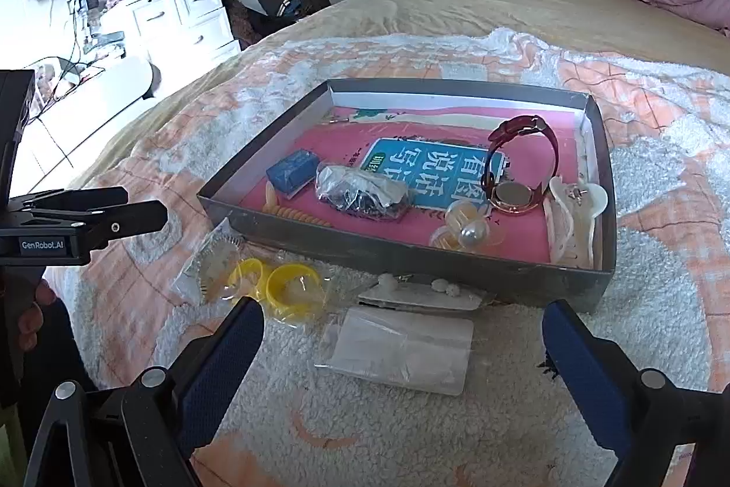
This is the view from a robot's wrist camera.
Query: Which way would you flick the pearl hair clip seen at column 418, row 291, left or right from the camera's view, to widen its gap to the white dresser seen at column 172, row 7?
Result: Right.
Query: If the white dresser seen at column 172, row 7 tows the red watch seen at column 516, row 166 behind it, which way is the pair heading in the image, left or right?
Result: Left.
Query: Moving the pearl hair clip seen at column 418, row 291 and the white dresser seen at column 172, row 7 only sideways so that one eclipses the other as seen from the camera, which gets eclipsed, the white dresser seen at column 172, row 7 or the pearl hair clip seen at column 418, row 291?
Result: The white dresser.
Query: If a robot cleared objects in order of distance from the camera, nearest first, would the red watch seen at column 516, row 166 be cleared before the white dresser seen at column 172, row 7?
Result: Yes.
